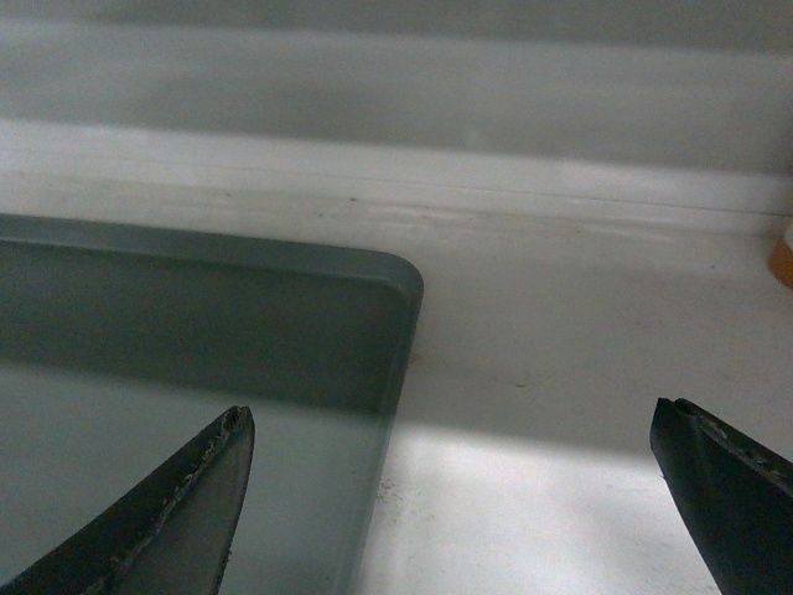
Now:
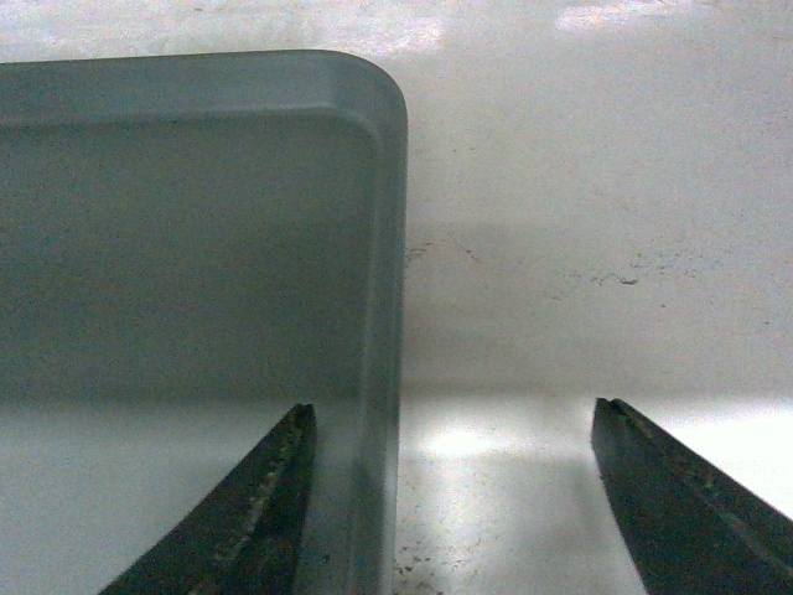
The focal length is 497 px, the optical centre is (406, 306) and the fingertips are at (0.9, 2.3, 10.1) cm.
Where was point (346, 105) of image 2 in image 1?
[394, 281]
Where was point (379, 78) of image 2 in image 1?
[414, 272]
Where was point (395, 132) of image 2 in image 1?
[417, 297]
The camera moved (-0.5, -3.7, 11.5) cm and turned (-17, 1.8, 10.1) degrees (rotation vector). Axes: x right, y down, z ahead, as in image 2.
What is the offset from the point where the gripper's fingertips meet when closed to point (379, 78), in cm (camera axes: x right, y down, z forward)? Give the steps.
In image 1: (414, 272)
Lens distortion: small, but there's too little parallax to triangulate reliably
Depth ≈ 14.8 cm
Right of the camera = (x - centre x) × depth / focal length = (379 - 406) × 14.8 / 497 = -0.8 cm
Down from the camera = (y - centre y) × depth / focal length = (78 - 306) × 14.8 / 497 = -6.8 cm
Offset = (right, down, depth) - fingertips = (-0.8, -6.8, 14.8) - (0.9, 2.3, 10.1) = (-1.7, -9.1, 4.7) cm
Would the fingertips close on that exact spot? no
